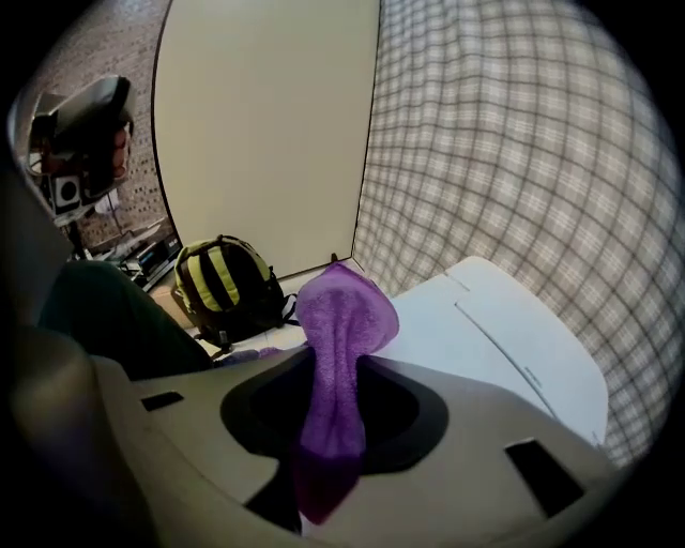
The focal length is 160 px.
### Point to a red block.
red block not visible

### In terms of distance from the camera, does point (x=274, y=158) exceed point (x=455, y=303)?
yes

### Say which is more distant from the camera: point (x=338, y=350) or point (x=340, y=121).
point (x=340, y=121)

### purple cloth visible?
yes

